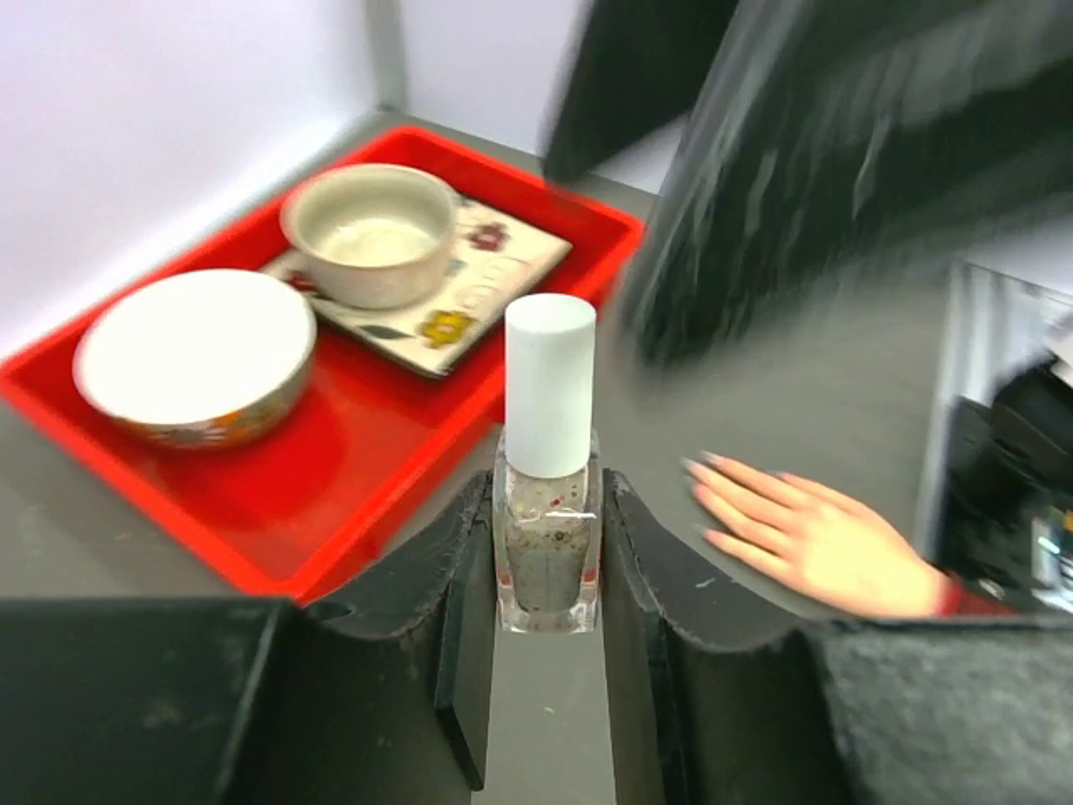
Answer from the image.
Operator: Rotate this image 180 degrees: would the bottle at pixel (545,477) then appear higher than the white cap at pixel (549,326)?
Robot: yes
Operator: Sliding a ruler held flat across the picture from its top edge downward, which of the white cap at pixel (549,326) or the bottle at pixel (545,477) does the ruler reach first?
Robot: the white cap
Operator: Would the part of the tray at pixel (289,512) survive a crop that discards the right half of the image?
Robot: yes
